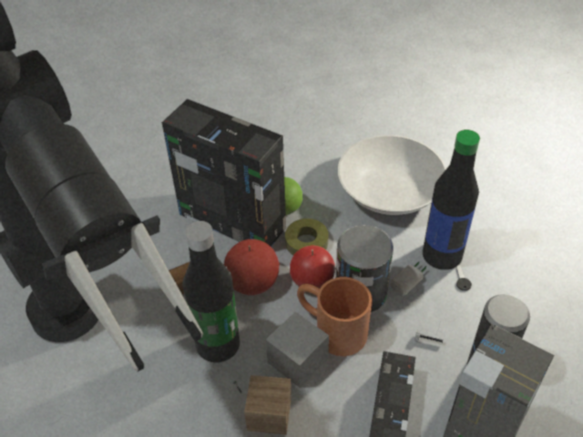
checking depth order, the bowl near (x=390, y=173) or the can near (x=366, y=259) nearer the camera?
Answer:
can
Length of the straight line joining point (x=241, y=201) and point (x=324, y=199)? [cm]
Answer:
18.1
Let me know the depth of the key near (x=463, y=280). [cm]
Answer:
103.4
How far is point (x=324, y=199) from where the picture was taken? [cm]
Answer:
115.1
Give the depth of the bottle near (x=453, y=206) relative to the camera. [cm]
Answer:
95.2
